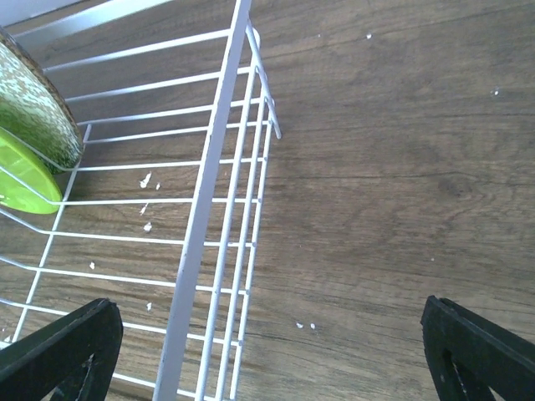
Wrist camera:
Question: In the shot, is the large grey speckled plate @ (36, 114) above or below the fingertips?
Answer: Above

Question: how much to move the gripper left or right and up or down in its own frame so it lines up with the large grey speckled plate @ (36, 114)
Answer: 18.0cm to the left / 2.6cm up

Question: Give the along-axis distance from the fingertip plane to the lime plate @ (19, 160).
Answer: 15.8cm

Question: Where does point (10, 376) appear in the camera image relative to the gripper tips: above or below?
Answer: Below

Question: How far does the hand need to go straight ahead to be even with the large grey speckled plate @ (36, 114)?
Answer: 17.9cm

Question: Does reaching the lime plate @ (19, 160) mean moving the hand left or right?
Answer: Left

